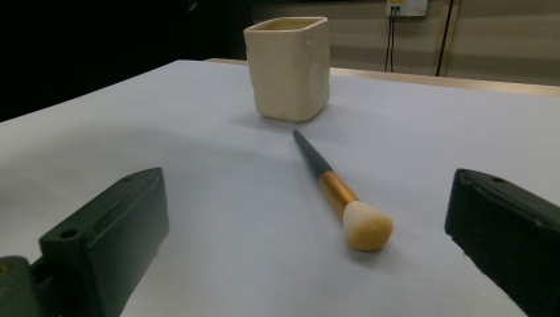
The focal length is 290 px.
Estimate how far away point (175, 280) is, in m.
0.19
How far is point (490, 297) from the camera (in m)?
0.16
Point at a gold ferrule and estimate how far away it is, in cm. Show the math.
Position in the image: (341, 196)
Edges: (329, 198), (345, 185)
Size in pixels = √((345 - 329)² + (198 - 185)²) = 21 px
True size ≈ 1.6 cm
Distance = focal length × true size / size in pixels = 290 × 1.6 / 21 = 22.1 cm
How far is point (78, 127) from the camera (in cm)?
42.2
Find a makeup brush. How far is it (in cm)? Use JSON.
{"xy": [366, 223], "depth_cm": 17.8}
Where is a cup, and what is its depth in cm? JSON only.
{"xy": [287, 41], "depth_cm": 29.6}
